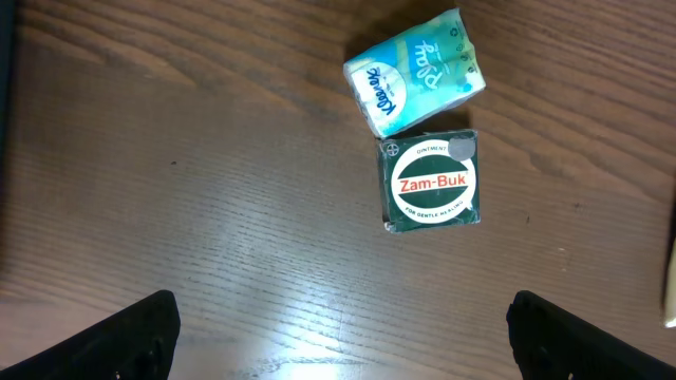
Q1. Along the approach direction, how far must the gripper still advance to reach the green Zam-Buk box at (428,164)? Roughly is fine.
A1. Only counting the approach direction, the green Zam-Buk box at (428,164) is forward of the fingertip plane by 14 cm.

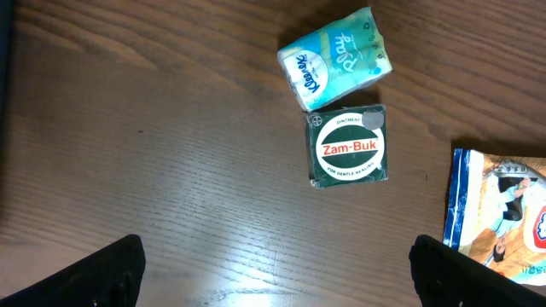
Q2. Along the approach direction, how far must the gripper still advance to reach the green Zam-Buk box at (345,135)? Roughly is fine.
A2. Only counting the approach direction, the green Zam-Buk box at (345,135) is forward of the fingertip plane by 14 cm.

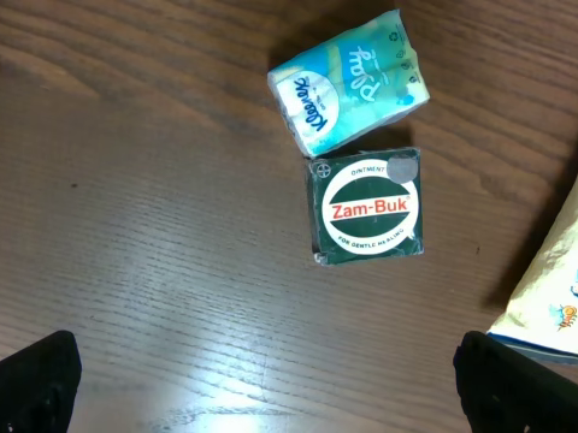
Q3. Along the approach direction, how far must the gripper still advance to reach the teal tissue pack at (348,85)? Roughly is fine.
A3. Only counting the approach direction, the teal tissue pack at (348,85) is forward of the fingertip plane by 14 cm.

